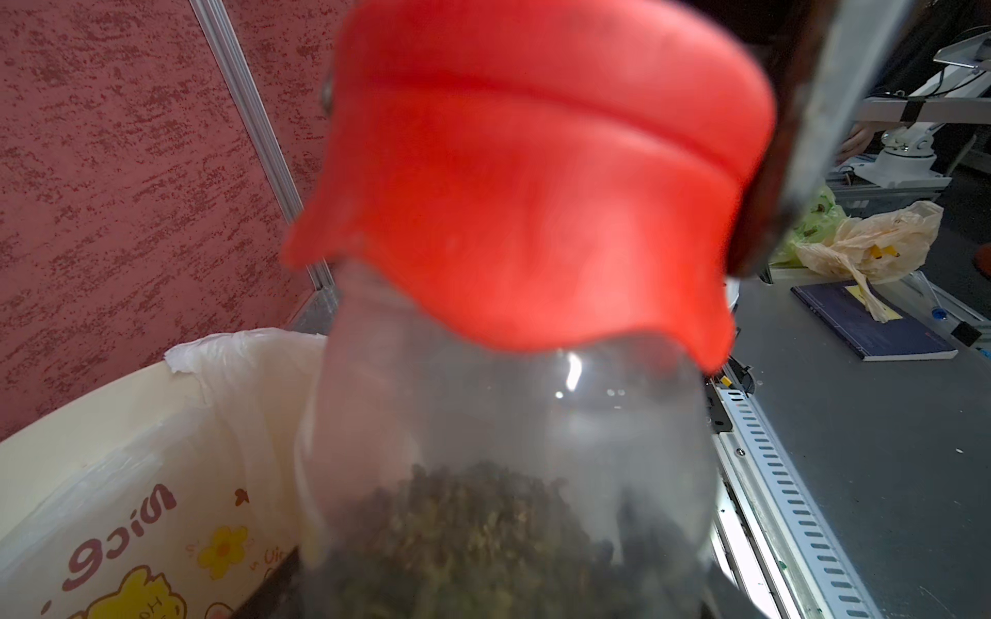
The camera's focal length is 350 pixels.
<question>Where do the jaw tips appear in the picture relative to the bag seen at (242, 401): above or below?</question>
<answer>below</answer>
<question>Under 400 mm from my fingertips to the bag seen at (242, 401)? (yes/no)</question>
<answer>yes</answer>
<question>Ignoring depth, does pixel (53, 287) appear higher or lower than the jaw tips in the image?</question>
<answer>higher</answer>
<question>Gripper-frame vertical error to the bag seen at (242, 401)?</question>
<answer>down by 84 mm</answer>
